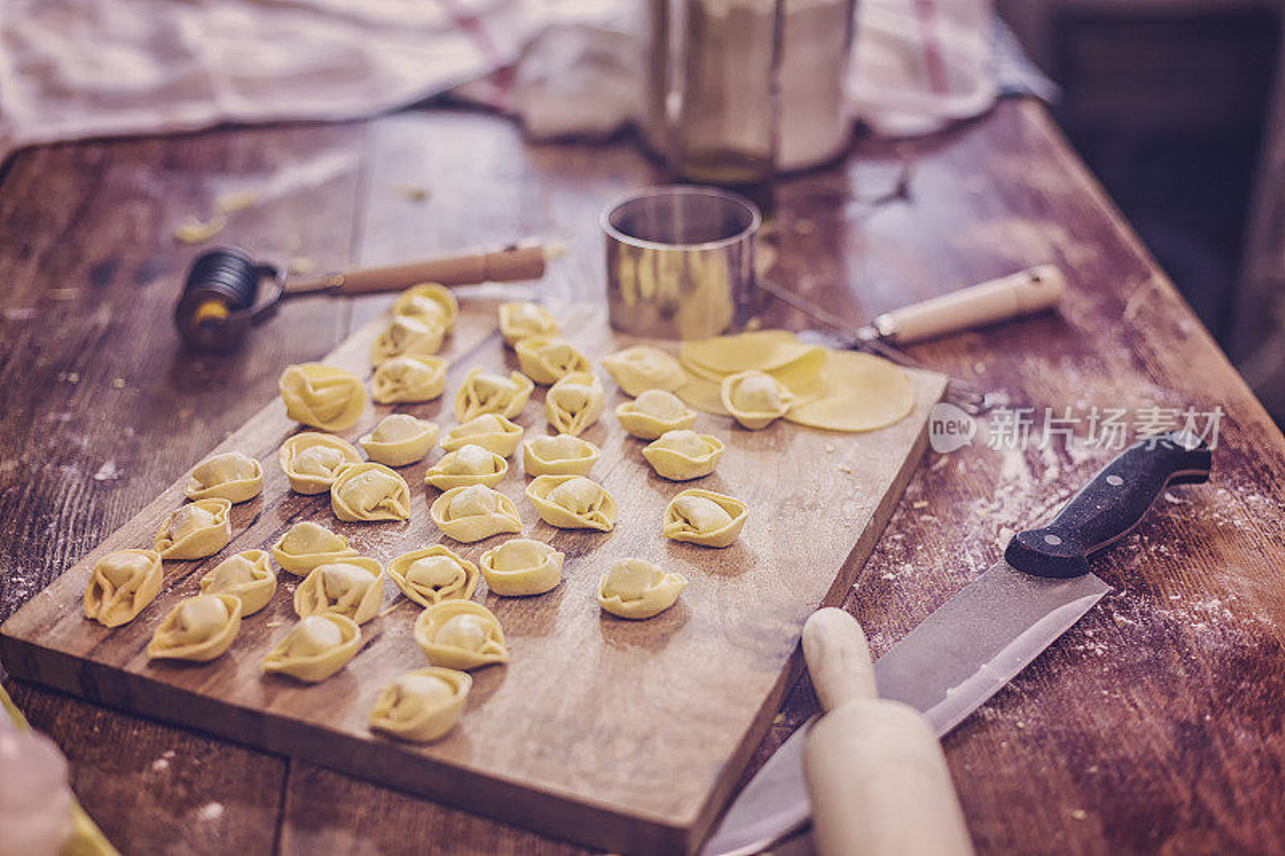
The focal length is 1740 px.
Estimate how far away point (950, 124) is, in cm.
123.9
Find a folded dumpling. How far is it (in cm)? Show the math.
Location: (421, 704)
Edge pixels: (371, 726), (471, 683)
Size in the image = sqrt((471 - 371)**2 + (726 - 683)**2) = 109 px
Real size ~ 4.2 cm
Depth = focal length * real size / size in the image = 1740 * 4.2 / 109 = 67.0 cm
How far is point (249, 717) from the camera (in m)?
0.682
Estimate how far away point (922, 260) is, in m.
1.047
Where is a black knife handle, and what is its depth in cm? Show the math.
Location: (1109, 505)
Edge pixels: (1017, 569), (1202, 440)
Size in the image = sqrt((1202 - 1017)**2 + (569 - 440)**2) = 226 px
Real size ~ 10.1 cm
Depth = focal length * real size / size in the image = 1740 * 10.1 / 226 = 77.8 cm
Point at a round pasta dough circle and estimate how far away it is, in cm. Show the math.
Location: (856, 395)
Edge pixels: (786, 415), (909, 383)
Size in the image = sqrt((909 - 786)**2 + (415 - 383)**2) = 127 px
Real size ~ 6.3 cm
Depth = focal length * real size / size in the image = 1740 * 6.3 / 127 = 86.3 cm
